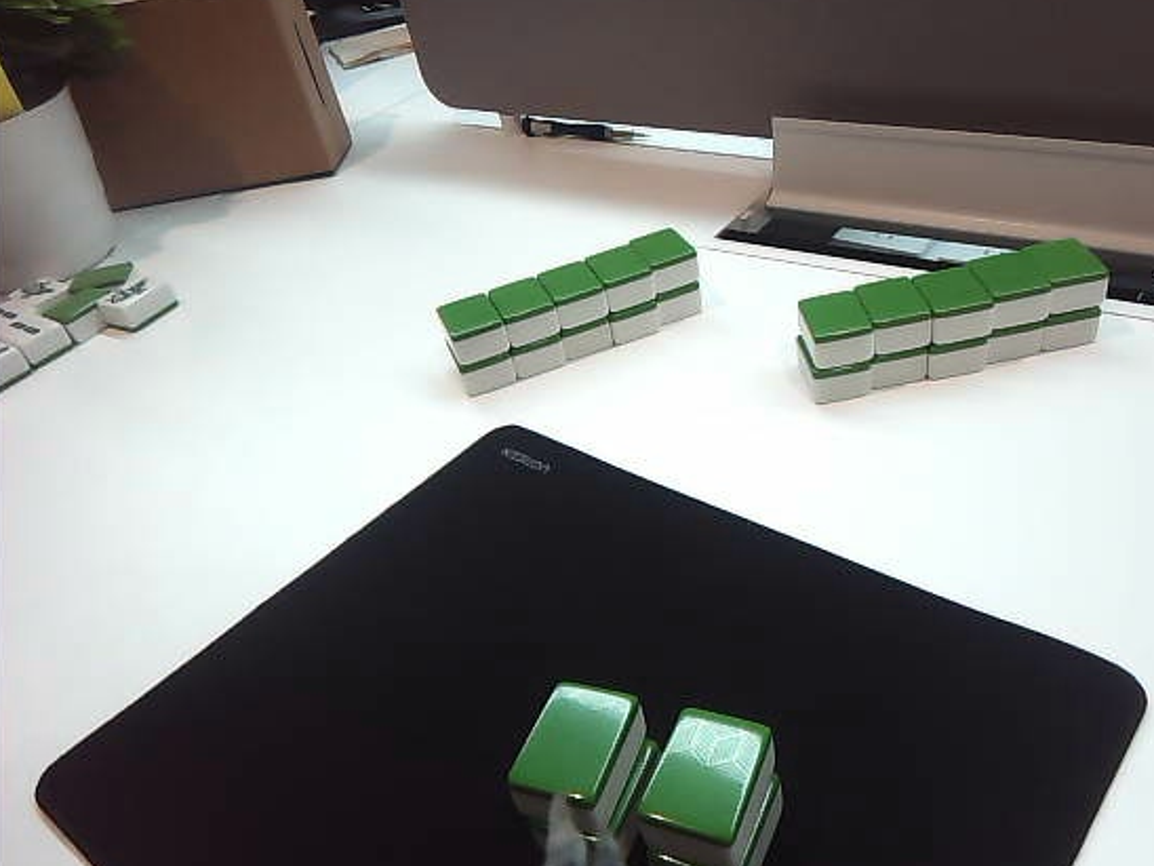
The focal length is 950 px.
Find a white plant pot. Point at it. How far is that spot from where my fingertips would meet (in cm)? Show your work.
Where the fingertips would meet: pixel (586, 844), depth ≈ 9.6 cm
White plant pot: pixel (53, 222), depth ≈ 77.7 cm
Ahead = object depth - fingertip depth = 77.7 - 9.6 = 68.1 cm
Right of the fingertips ≈ -49.4 cm
Down from the fingertips ≈ -23.9 cm
Distance = sqrt(ahead^2 + right^2 + down^2) = sqrt(68.1^2 + (-49.4)^2 + (-23.9)^2) = 87.5 cm
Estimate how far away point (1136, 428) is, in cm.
48.8
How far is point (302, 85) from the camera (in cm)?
87.3
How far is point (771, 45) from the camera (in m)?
0.733
